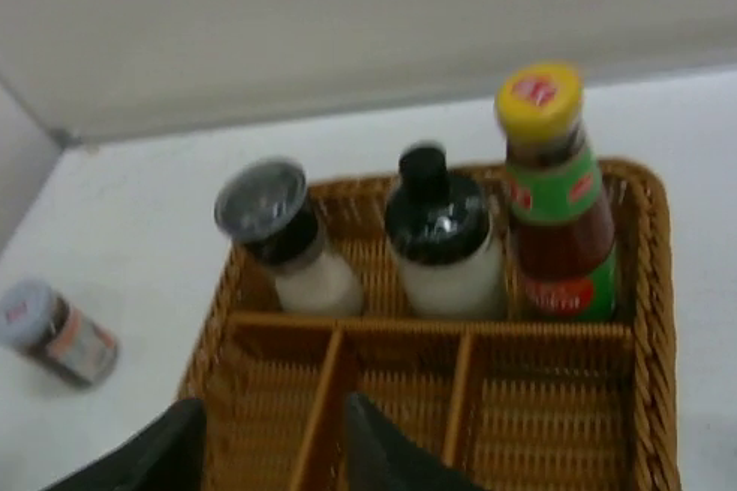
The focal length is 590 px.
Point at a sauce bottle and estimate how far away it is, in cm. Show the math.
Pixel: (562, 226)
Opposite edges: (509, 200), (603, 188)
Apparent size = √((603 - 509)² + (200 - 188)²) = 95 px
True size ≈ 4.1 cm
Distance from the camera = focal length · true size / apparent size = 590 · 4.1 / 95 = 25.5 cm
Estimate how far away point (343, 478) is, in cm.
38.5
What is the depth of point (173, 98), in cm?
70.7
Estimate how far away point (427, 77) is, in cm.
56.9
